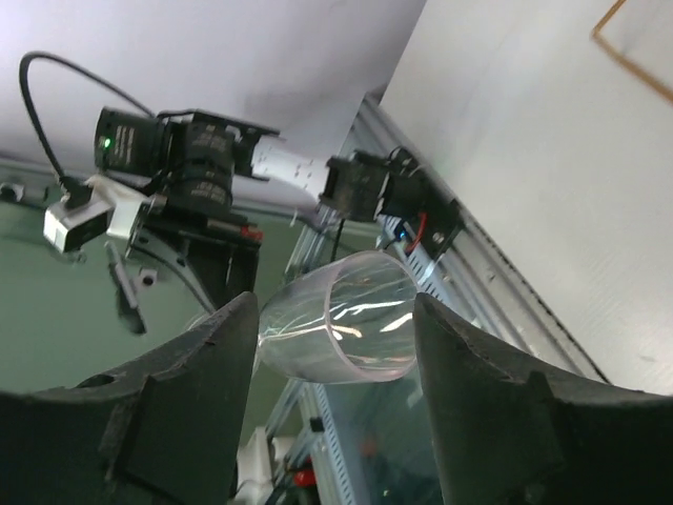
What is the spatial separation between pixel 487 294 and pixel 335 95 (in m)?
0.512

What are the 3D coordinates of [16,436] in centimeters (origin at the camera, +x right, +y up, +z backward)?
(-3.2, -1.8, -4.1)

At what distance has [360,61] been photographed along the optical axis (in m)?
0.763

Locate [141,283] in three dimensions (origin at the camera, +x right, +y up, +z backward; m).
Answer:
(-0.435, -0.069, -0.896)

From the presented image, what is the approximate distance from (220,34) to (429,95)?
36.0cm

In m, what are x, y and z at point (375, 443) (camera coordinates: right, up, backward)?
(0.055, -0.292, -0.624)

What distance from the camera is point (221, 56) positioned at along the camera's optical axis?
69.8cm

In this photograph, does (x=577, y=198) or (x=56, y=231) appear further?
(x=577, y=198)

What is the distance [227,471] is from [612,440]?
9.0 cm

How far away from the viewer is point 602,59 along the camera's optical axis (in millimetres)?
381

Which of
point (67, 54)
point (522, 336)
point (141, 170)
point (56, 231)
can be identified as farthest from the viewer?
point (67, 54)

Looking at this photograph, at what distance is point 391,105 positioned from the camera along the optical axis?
0.710 meters

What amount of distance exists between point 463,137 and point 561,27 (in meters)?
0.158

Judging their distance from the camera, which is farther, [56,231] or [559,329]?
[559,329]

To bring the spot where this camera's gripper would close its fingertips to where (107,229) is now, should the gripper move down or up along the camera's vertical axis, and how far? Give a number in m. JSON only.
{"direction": "up", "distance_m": 0.035}

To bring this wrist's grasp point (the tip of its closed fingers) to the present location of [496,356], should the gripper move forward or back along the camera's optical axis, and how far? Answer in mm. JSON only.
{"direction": "back", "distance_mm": 62}

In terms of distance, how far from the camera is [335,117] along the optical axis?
82.5 cm

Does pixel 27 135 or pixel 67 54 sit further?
pixel 27 135

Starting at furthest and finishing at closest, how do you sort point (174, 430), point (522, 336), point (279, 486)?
point (279, 486)
point (522, 336)
point (174, 430)

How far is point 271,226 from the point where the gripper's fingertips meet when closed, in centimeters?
82.5

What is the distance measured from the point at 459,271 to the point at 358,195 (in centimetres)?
15.9

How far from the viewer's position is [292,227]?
3.195 feet

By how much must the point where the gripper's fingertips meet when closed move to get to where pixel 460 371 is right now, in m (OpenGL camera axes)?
(0.029, -0.010, 0.058)

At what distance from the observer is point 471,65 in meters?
0.541

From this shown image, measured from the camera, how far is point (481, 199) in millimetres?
497

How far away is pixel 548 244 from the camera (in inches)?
16.01

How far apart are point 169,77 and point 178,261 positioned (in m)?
0.509
